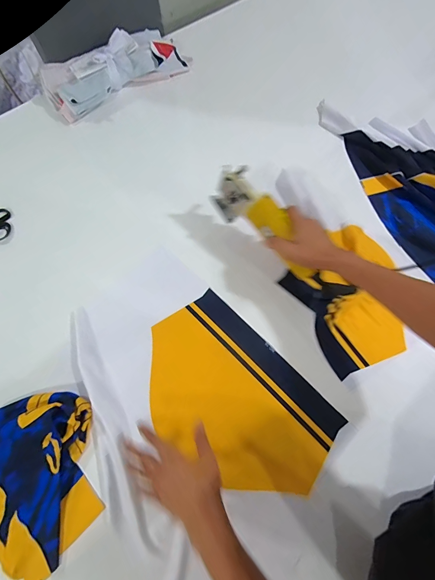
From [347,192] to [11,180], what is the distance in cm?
76.1

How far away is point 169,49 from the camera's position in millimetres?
794

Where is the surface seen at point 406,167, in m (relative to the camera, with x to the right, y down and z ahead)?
(0.402, -0.262, 0.656)

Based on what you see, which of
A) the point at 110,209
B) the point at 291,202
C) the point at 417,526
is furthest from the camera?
the point at 110,209

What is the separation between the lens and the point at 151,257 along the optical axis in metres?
0.64

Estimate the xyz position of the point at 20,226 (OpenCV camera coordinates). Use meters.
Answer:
(-0.438, -0.140, 0.684)

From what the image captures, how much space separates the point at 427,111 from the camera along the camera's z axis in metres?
0.80

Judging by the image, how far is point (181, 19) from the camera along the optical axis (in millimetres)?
978

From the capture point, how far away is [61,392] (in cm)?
53.8

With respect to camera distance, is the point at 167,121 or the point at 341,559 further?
the point at 167,121

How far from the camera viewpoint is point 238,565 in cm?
34.8

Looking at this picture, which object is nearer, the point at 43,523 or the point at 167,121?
the point at 43,523

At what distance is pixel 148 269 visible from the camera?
63.6 centimetres

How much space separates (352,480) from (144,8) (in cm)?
111.9

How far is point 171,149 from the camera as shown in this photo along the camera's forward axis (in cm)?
78.6

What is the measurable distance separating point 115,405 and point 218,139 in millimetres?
660

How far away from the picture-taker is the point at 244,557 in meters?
0.36

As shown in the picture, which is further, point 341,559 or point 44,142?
point 44,142

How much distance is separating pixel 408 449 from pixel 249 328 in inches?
12.64

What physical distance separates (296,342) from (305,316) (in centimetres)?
5.2

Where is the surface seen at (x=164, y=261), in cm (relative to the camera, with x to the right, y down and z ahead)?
(-11.0, -5.8, 63.7)

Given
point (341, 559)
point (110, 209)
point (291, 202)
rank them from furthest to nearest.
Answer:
1. point (110, 209)
2. point (291, 202)
3. point (341, 559)

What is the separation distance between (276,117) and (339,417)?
687 mm
